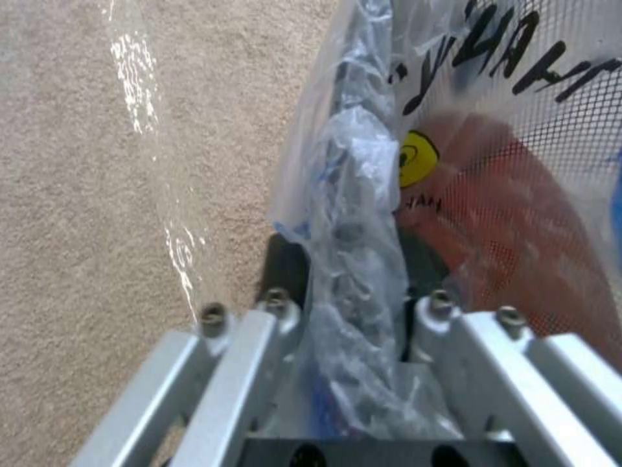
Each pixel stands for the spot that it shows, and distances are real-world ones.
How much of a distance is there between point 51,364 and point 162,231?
124 mm

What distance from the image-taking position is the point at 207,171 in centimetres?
34.9

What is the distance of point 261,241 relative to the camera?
340 mm

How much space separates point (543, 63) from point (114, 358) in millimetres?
357

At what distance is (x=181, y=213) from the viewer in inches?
13.04

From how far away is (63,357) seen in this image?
10.82 inches

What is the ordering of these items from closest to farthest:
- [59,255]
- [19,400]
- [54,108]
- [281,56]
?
[19,400], [59,255], [54,108], [281,56]

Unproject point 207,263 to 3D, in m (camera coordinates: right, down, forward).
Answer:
(-0.107, 0.023, 0.323)

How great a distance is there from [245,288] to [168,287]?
0.075 metres

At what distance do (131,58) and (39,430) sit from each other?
0.293m

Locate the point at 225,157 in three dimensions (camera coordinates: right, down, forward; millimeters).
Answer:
(-97, -65, 358)

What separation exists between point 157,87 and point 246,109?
102 millimetres

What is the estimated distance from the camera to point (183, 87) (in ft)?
1.211

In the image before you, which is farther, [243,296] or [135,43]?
[135,43]

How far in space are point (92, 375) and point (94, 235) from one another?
3.93 inches

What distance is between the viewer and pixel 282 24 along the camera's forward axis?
419 millimetres

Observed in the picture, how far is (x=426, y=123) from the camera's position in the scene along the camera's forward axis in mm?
216

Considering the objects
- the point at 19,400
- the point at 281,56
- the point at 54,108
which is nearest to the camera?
the point at 19,400

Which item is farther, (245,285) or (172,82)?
(172,82)

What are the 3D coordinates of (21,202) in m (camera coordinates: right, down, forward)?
(-0.282, -0.023, 0.303)

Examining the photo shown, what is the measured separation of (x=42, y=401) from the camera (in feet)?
0.864

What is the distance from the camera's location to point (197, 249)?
0.325 m
